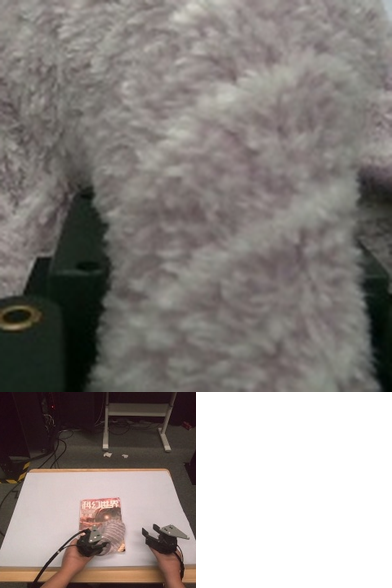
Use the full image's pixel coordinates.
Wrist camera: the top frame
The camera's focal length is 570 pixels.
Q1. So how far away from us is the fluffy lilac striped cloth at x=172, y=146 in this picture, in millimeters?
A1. 69 mm

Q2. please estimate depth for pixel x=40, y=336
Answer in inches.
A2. 2.6 in

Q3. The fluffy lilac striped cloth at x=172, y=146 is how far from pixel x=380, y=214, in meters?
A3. 0.042 m

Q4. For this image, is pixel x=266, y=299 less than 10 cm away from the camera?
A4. Yes

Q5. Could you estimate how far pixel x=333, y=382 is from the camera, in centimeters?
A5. 6.3 cm

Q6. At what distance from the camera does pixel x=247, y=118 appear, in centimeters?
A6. 7.0 cm

